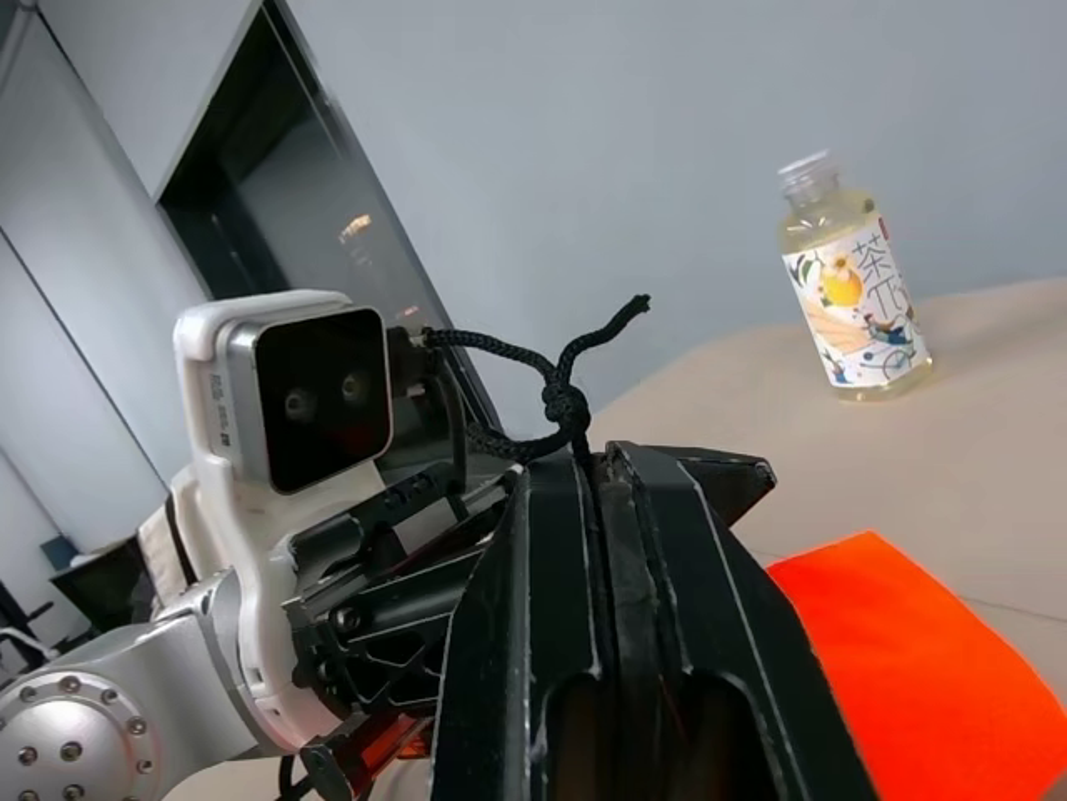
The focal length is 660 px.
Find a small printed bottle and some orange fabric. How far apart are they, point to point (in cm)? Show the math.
Small printed bottle: pixel (854, 299), depth ≈ 43.0 cm
Orange fabric: pixel (917, 649), depth ≈ 21.0 cm
Difference across the image ≈ 17.3 cm
Depth difference = 43.0 - 21.0 = 22.0 cm
Total distance = √(difference across the image² + depth difference²) = √(17.3² + 22.0²) = 28.0 cm
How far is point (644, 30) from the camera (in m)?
0.869
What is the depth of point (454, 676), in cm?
6.0
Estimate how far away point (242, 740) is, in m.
0.199
